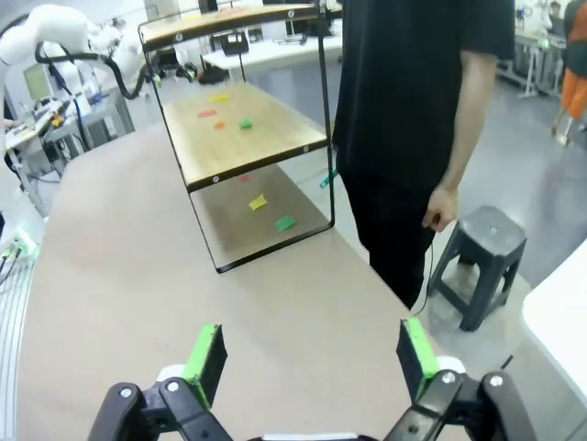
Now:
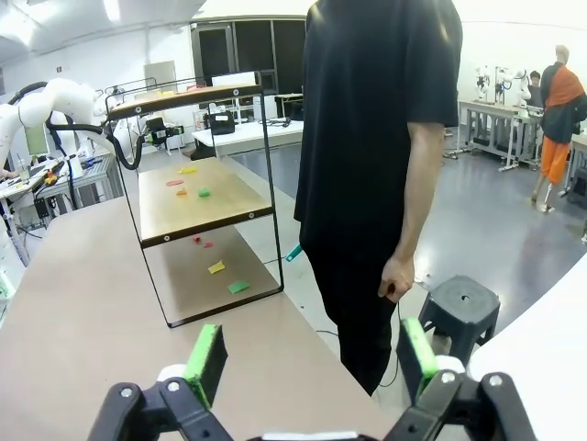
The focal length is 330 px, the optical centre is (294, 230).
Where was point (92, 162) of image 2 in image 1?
[99, 97]
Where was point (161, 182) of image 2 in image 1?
[192, 113]
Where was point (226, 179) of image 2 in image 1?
[265, 108]
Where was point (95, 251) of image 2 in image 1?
[120, 193]
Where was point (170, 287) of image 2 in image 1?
[210, 227]
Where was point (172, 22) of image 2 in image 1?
out of view
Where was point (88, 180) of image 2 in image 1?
[97, 116]
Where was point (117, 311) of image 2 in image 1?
[156, 260]
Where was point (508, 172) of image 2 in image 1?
[527, 99]
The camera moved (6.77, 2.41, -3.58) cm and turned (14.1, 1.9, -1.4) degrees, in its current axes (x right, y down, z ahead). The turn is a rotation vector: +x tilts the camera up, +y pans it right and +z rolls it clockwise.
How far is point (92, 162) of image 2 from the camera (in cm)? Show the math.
Match in image 1: (99, 97)
Lens distortion: too large to triangulate
Depth ≈ 229.3 cm
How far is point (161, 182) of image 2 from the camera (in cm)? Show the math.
Match in image 1: (192, 113)
Lens distortion: too large to triangulate
Depth ≈ 67.0 cm
